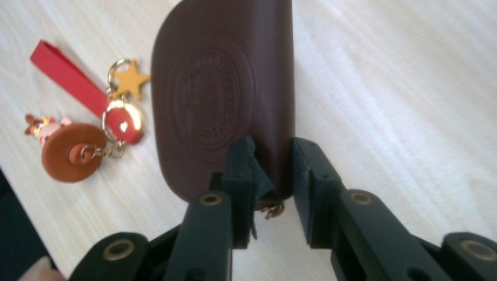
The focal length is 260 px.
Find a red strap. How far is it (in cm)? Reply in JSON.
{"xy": [48, 59], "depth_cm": 18.3}
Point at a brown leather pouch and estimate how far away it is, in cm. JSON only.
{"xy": [223, 100], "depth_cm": 10.9}
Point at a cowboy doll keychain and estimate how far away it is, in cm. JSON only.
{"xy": [73, 142], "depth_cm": 16.0}
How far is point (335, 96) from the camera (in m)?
0.15
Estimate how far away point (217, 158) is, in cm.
11.8
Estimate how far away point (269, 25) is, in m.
0.10
